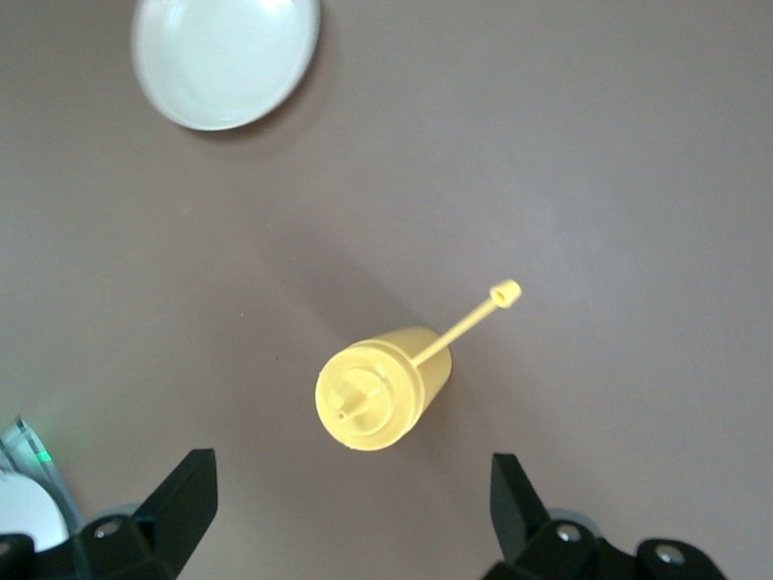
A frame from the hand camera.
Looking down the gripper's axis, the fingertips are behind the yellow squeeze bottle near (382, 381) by 9.6 cm.
